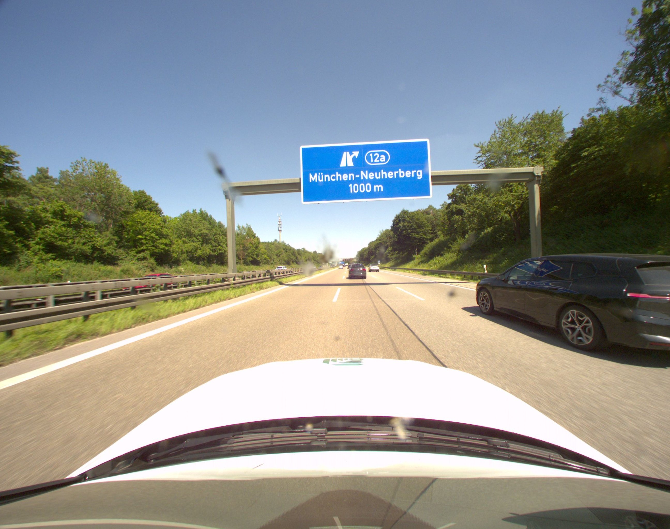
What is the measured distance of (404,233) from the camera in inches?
2589

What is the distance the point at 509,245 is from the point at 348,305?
2626 centimetres

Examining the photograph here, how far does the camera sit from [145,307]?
26.5ft

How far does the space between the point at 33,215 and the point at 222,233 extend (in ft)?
131

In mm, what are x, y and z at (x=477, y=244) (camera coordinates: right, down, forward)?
(18019, -2418, 32844)

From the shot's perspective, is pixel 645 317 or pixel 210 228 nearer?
pixel 645 317

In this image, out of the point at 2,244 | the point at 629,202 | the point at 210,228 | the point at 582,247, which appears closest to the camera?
the point at 582,247

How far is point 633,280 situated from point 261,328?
681 centimetres

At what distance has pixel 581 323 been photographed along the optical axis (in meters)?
4.29

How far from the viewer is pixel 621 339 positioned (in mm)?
3689

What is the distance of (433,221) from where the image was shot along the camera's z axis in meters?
69.5

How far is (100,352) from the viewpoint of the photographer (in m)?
4.52

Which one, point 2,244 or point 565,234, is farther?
point 2,244

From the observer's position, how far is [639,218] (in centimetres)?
1597

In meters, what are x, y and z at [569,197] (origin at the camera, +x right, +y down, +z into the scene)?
(19.81, -5.55, 21.63)

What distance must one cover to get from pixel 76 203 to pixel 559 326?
1913 inches

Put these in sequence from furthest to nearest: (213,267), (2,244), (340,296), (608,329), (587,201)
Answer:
1. (213,267)
2. (2,244)
3. (587,201)
4. (340,296)
5. (608,329)

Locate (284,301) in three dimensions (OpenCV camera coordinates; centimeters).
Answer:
(-230, 161, 1050)

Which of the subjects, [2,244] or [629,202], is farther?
[2,244]

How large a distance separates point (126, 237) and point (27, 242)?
1387cm

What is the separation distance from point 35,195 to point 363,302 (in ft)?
161

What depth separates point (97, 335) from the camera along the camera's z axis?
216 inches

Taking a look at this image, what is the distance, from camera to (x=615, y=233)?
16.2 metres
